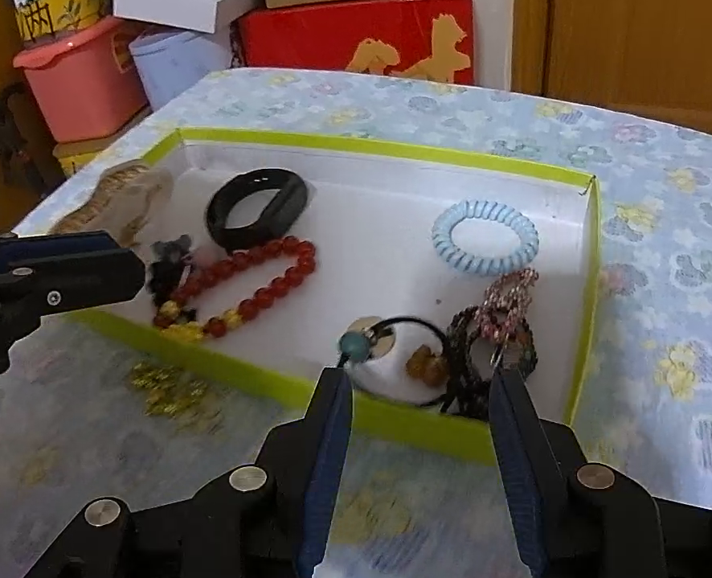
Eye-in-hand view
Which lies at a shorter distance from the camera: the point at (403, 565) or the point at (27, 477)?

point at (403, 565)

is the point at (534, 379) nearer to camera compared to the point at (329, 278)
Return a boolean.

True

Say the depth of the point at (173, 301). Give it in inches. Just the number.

9.4

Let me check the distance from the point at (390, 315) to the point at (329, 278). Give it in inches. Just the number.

1.6

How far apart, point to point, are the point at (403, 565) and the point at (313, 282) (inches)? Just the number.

5.6

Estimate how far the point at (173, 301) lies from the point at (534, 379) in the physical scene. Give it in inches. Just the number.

6.9

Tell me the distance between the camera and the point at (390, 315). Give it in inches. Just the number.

8.8

